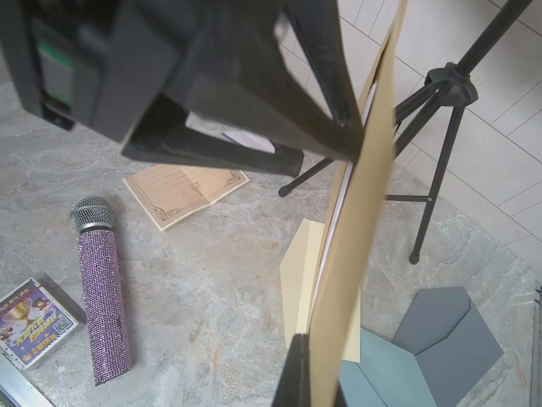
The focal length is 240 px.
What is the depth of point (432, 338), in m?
0.45
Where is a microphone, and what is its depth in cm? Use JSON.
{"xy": [92, 216], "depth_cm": 34.6}
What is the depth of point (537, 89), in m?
0.41
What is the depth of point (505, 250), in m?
0.61
